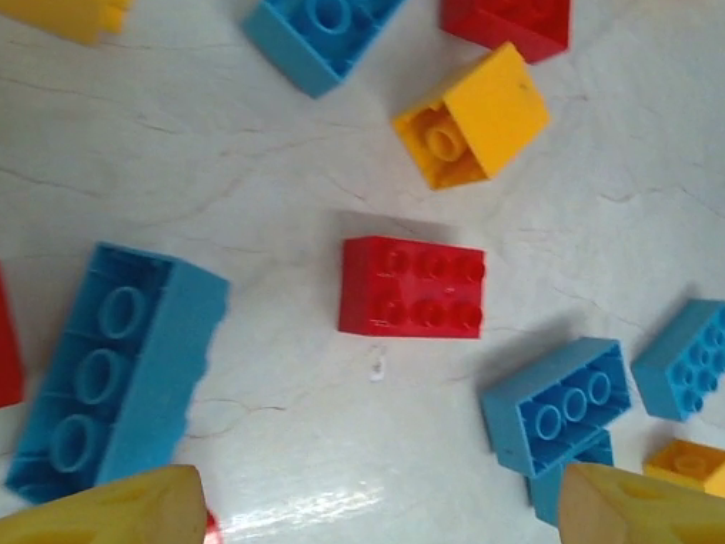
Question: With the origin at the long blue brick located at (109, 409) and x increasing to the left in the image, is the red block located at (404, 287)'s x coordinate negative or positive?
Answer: Negative.

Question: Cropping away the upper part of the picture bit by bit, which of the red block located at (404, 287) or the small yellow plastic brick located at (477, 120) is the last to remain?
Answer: The red block.

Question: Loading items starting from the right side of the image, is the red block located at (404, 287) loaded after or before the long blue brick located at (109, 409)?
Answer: Before.

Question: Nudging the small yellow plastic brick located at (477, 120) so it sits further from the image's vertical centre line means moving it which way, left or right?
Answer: Right.

